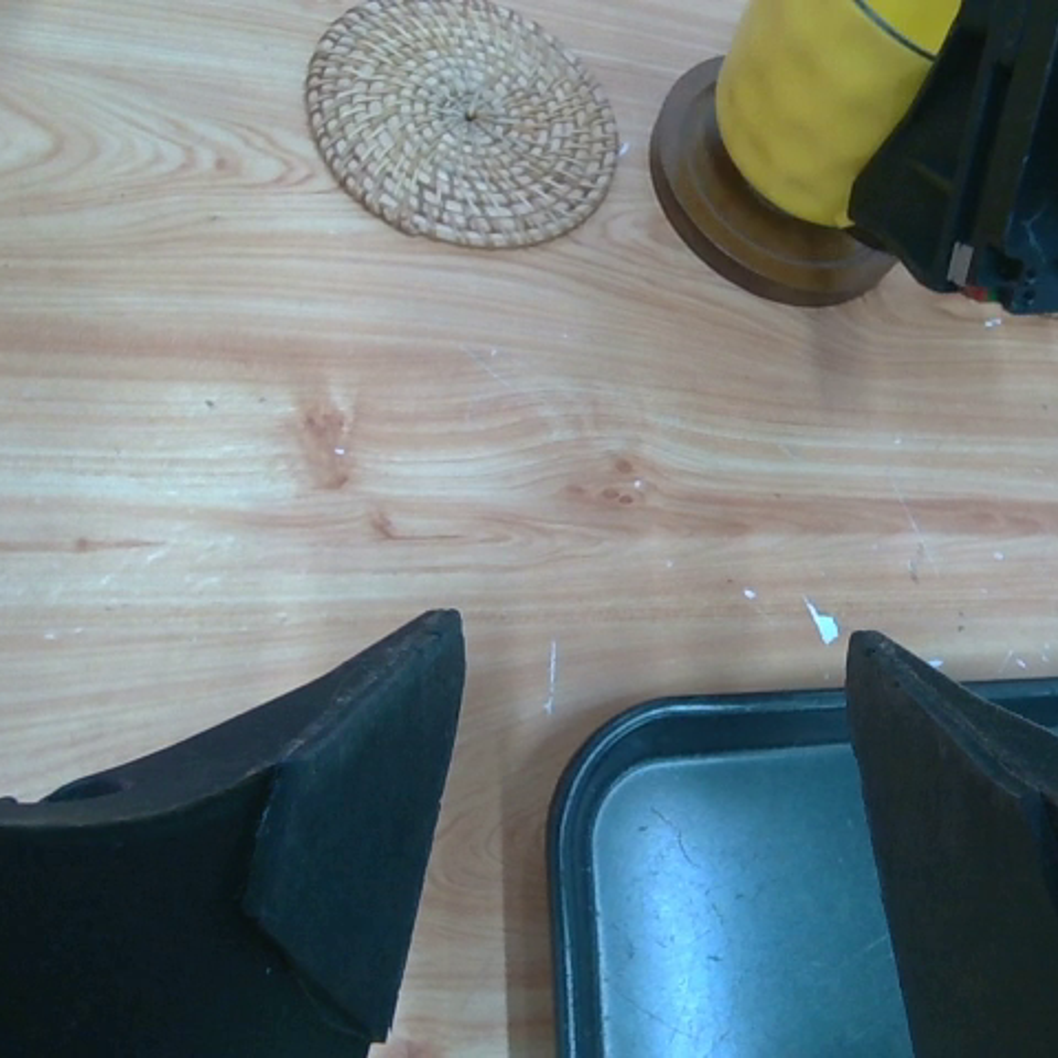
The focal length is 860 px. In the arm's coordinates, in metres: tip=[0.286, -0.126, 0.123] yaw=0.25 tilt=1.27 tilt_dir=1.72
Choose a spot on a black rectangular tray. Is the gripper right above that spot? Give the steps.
Black rectangular tray: at (719, 926)
Spot straight below the gripper: (537, 737)
Offset right in the image ≈ 0.057 m
Offset up in the image ≈ -0.050 m
Image right, in the arm's axes = (cos(yaw), sin(yaw)) = (cos(0.25), sin(0.25)) = (0.969, 0.247)
Image up, in the arm's axes = (-sin(yaw), cos(yaw)) = (-0.247, 0.969)
Move = offset right × image right + offset up × image up = 0.057 × (0.969, 0.247) + (-0.050) × (-0.247, 0.969) = (0.068, -0.034) m
New position = tip + move = (0.286, -0.126) + (0.068, -0.034) = (0.354, -0.160) m
Distance to move = √(0.068² + (-0.034)²) = 0.076 m
Lined up (within 0.02 m)? 0.076 ≥ 0.02, so no
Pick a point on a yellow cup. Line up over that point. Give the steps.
Yellow cup: at (823, 76)
Spot straight below the gripper: (537, 737)
Offset right in the image ≈ 0.054 m
Offset up in the image ≈ 0.180 m
Image right, in the arm's axes = (cos(yaw), sin(yaw)) = (cos(0.25), sin(0.25)) = (0.969, 0.247)
Image up, in the arm's axes = (-sin(yaw), cos(yaw)) = (-0.247, 0.969)
Move = offset right × image right + offset up × image up = 0.054 × (0.969, 0.247) + 0.180 × (-0.247, 0.969) = (0.008, 0.188) m
New position = tip + move = (0.286, -0.126) + (0.008, 0.188) = (0.294, 0.062) m
Distance to move = √(0.008² + 0.188²) = 0.188 m
Lined up to begin with (within 0.02 m)? 0.188 ≥ 0.02, so no
